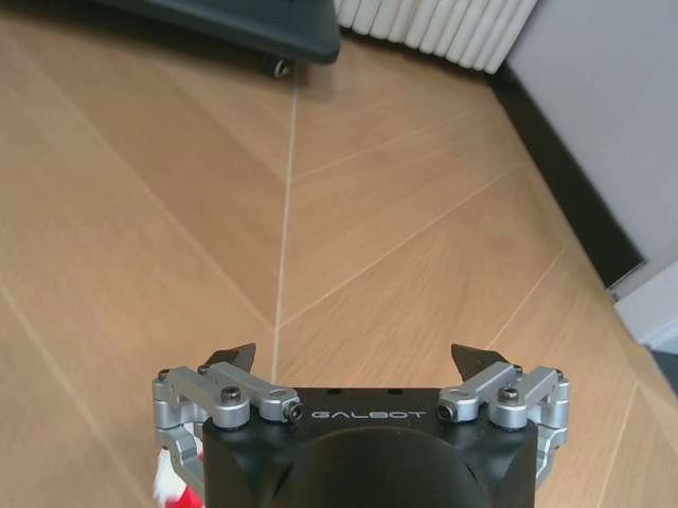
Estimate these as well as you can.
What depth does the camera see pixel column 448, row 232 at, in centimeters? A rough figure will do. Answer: 52 cm
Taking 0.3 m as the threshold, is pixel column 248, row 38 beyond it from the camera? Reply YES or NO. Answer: YES
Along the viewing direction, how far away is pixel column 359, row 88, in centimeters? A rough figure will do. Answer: 70 cm
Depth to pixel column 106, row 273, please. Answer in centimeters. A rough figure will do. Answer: 34 cm
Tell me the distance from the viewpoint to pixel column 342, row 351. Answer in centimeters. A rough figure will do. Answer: 36 cm
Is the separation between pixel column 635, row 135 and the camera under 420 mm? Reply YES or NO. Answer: NO
